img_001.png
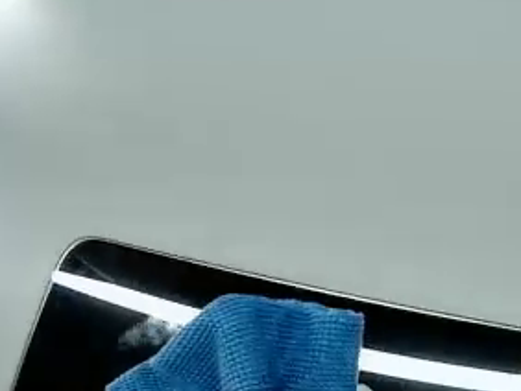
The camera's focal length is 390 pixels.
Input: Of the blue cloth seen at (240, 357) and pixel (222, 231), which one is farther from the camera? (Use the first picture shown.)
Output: Pixel (222, 231)
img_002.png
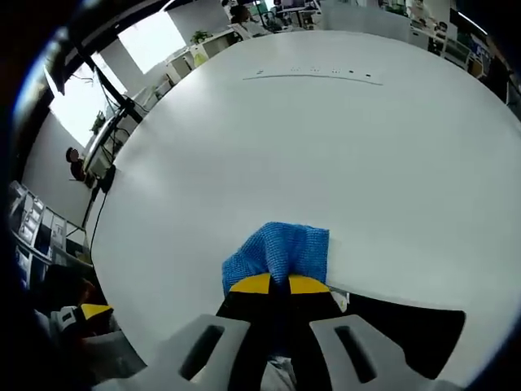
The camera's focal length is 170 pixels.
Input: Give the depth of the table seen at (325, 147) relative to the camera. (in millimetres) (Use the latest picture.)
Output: 184 millimeters
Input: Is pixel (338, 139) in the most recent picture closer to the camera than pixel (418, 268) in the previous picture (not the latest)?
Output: No
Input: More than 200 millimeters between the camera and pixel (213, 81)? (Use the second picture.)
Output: Yes
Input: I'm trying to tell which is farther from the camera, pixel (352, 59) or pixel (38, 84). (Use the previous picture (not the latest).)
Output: Pixel (38, 84)
